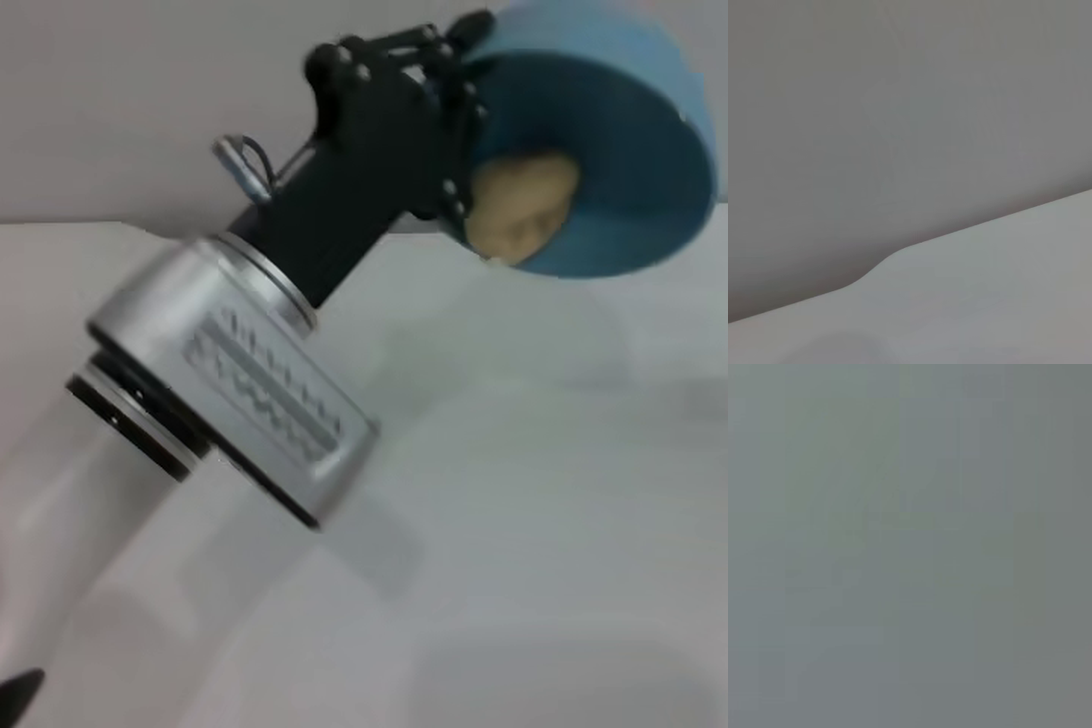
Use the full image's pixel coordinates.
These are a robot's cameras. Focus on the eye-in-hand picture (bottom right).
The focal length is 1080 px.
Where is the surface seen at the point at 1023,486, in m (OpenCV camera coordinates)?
(0.036, -0.019, 0.358)

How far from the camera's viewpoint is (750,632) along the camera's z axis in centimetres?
31.6

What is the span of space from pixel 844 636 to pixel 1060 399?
0.397 ft

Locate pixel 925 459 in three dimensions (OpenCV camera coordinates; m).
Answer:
(0.005, -0.028, 0.356)

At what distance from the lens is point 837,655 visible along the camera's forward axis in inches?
12.56

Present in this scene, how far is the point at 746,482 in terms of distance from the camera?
338 mm

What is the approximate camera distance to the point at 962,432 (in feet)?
1.197

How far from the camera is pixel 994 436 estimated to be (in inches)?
14.49

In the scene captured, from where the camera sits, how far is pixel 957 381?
0.373 m

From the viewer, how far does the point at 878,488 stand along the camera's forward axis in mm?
346

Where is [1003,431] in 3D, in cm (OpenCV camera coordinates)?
(3.1, -3.9, 37.0)

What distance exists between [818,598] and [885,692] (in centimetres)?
3.6

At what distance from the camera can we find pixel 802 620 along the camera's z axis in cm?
32.2

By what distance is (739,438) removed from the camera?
0.342 m
